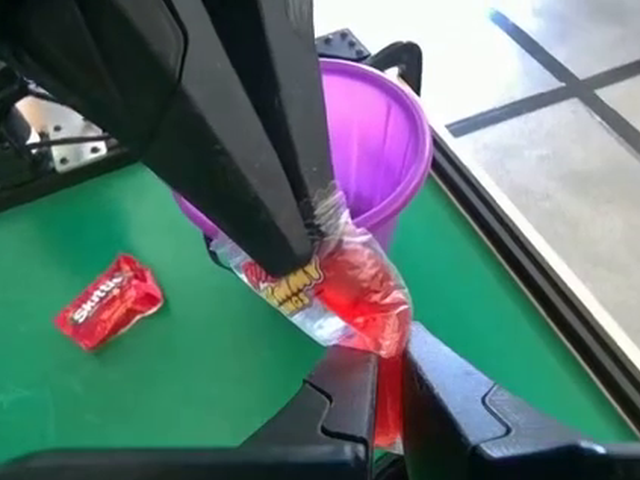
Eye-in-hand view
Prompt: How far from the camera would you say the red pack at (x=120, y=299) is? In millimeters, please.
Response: Roughly 398 mm.

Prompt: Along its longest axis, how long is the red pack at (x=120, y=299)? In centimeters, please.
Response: Roughly 7.8 cm.

